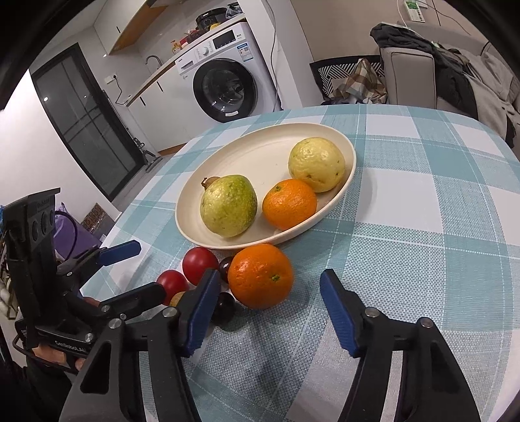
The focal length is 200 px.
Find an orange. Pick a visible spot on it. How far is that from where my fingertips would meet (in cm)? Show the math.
Where the fingertips would meet: pixel (270, 279), depth ≈ 12.9 cm
Orange: pixel (260, 277), depth ≈ 10.7 cm
Forward = object depth − fingertip depth = 10.7 − 12.9 = -2.2 cm
Right of the fingertips ≈ -0.6 cm
Down from the fingertips ≈ -0.8 cm
Distance = √(forward² + right² + down²) = √((-2.2)² + (-0.6)² + (-0.8)²) = 2.4 cm
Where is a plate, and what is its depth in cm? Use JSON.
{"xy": [259, 155], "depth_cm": 25.3}
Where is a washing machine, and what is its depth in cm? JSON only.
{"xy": [224, 69], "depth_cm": 88.6}
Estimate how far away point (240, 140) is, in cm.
26.4
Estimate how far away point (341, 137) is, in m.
0.182
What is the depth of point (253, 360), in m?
0.107
